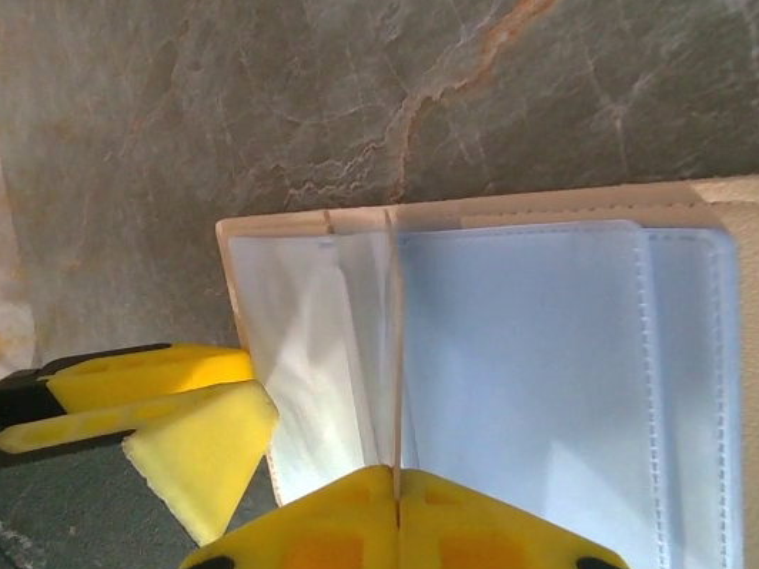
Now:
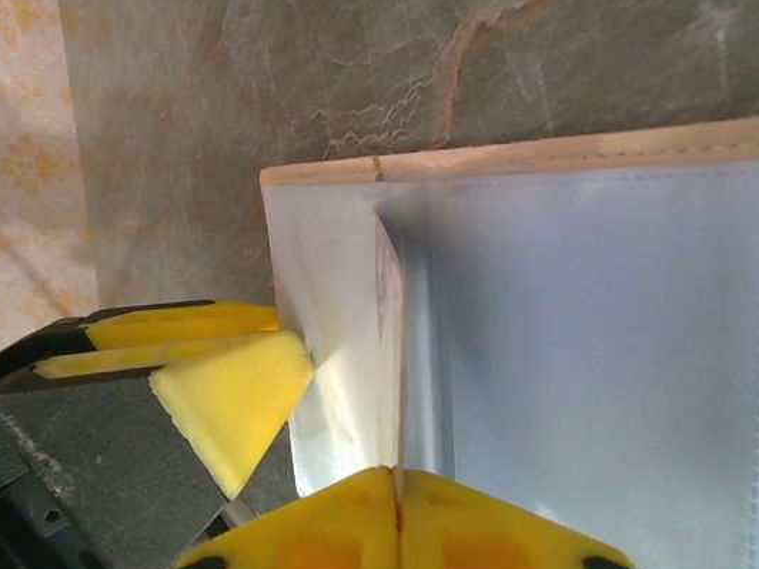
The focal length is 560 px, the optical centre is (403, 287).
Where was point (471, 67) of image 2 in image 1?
[419, 134]
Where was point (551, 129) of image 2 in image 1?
[492, 188]
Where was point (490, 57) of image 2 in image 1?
[435, 127]
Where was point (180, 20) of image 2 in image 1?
[123, 68]
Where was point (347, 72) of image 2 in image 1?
[303, 129]
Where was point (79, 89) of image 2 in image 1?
[3, 125]
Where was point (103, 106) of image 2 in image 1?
[35, 144]
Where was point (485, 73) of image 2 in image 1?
[432, 139]
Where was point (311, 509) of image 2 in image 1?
on the gripper
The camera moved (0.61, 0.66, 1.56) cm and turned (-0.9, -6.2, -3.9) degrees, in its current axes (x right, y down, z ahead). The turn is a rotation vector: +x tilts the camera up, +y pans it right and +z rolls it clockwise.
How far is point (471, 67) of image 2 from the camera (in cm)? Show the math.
In image 1: (419, 134)
Lens distortion: small
Without the rotation = (419, 134) rotated by (0.9, 6.2, 3.9) degrees = (491, 126)
Shift in y = 126 - 67 = 59 px
Pixels from centre = 126 - 287 = -161 px
Depth = (focal length * move down - pixels from centre * move ahead) / shift = (560 * 0.66 - (-161) * 1.56) / 59 = (369.6 - (-251.16)) / 59 = 620.76 / 59 = 10.5 cm
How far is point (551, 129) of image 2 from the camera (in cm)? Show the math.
In image 1: (492, 188)
Lens distortion: small
Without the rotation = (492, 188) rotated by (0.9, 6.2, 3.9) degrees = (563, 185)
Shift in y = 185 - 129 = 56 px
Pixels from centre = 185 - 287 = -102 px
Depth = (focal length * move down - pixels from centre * move ahead) / shift = (560 * 0.66 - (-102) * 1.56) / 56 = (369.6 - (-159.12)) / 56 = 528.72 / 56 = 9.4 cm
